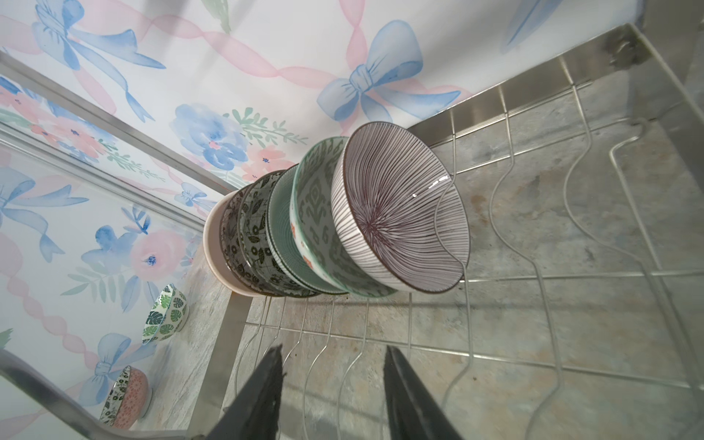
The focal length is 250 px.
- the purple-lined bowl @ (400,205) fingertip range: 13 centimeters
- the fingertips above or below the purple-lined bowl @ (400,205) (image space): below
